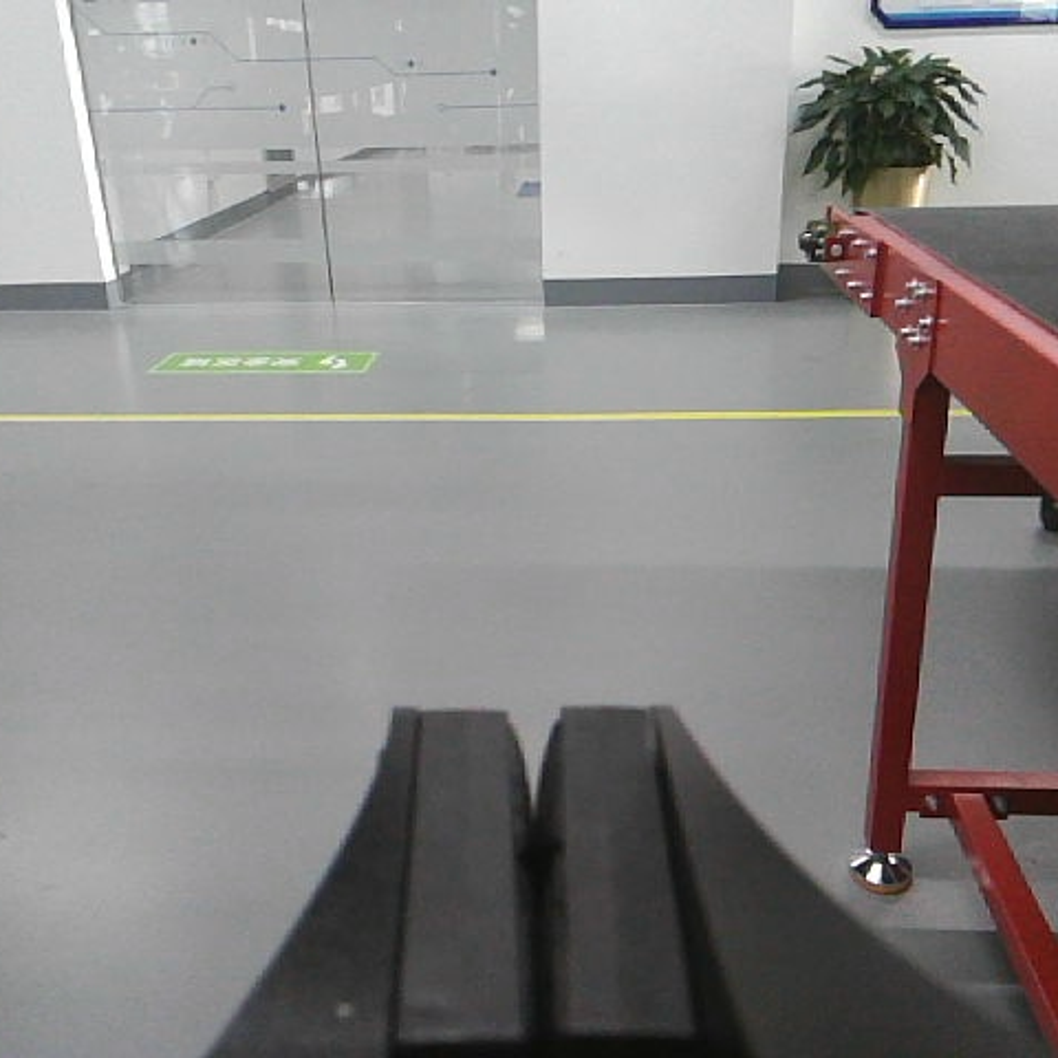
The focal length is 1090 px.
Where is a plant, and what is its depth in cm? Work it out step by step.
Pixel: (891, 111)
Opposite edges: (801, 110), (964, 135)
Size in pixels = sqrt((964 - 801)**2 + (135 - 110)**2) = 165 px
Actual size ~ 58.4 cm
Depth = focal length * actual size / size in pixels = 1090 * 58.4 / 165 = 385.8 cm
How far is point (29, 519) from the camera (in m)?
2.515
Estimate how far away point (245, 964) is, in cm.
128.5
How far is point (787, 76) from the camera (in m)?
4.032
